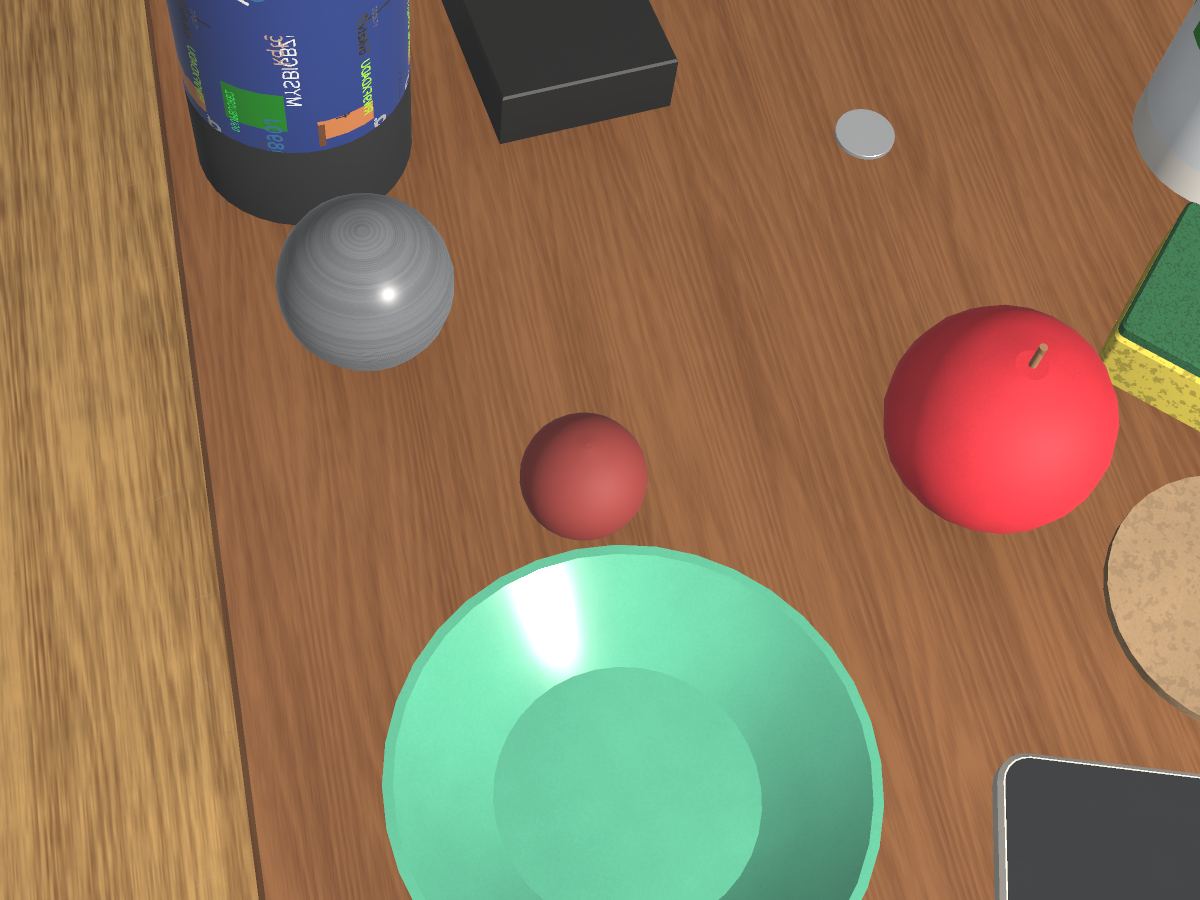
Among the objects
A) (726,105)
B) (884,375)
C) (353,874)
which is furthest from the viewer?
(726,105)

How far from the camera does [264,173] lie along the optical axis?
54.4 cm

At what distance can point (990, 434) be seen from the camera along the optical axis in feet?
1.584

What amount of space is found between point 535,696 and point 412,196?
19.1 centimetres

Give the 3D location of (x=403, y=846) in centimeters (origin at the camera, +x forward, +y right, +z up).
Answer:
(44.5, -5.3, -10.8)

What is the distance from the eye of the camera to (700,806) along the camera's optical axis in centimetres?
47.9

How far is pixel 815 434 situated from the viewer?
0.546 meters

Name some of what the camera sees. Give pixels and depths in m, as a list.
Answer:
- plate (631, 742): 0.486 m
- ball (583, 476): 0.489 m

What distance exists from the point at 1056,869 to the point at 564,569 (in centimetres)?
16.7

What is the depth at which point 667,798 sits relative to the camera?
18.86 inches

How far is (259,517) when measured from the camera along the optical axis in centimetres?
51.4

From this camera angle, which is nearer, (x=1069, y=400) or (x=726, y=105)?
(x=1069, y=400)

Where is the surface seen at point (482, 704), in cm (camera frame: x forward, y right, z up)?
(48.1, -3.5, -7.5)

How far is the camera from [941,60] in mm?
630

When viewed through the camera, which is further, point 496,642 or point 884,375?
point 884,375

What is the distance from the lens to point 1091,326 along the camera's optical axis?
577mm

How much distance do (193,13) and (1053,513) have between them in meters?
0.299

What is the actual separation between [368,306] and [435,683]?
0.117 meters
